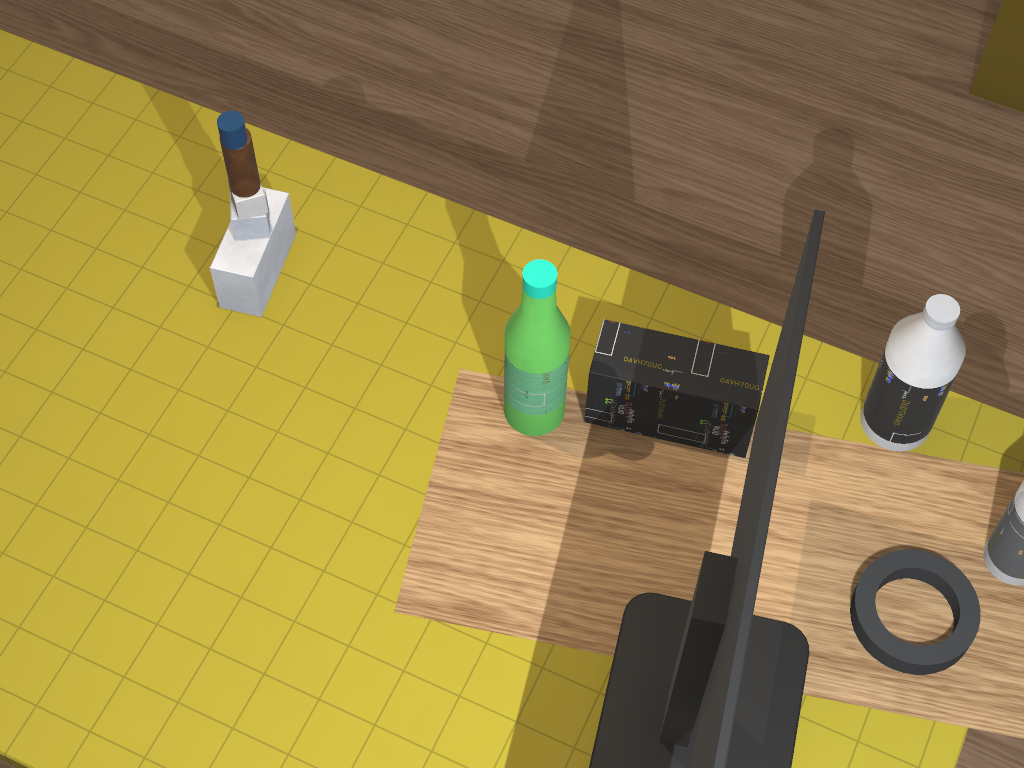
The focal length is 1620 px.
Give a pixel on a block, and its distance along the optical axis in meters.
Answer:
(254, 260), 1.598 meters

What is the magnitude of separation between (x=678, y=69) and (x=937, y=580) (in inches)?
59.35

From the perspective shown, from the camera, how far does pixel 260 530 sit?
152.4 centimetres

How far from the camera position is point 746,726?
4.653ft

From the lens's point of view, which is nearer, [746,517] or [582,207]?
[746,517]

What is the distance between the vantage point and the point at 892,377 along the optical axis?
4.879 feet

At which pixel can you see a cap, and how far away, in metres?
(232, 130), 1.473 metres

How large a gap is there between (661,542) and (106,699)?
1.715 ft

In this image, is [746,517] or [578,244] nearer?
[746,517]

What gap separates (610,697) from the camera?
1.43 metres

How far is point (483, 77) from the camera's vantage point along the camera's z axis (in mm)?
2792

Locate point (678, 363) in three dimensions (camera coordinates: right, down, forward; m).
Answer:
(0.155, -0.019, 1.514)

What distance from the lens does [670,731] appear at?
138.5 centimetres

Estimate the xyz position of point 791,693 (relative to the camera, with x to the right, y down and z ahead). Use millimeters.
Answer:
(247, 274, 1434)

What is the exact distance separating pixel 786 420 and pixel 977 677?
0.48 meters

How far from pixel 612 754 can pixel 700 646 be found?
22.8 cm

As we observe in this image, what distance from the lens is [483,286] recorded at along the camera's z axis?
167.2cm

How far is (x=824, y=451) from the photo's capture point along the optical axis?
157.4cm

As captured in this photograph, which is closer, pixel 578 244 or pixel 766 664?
pixel 766 664
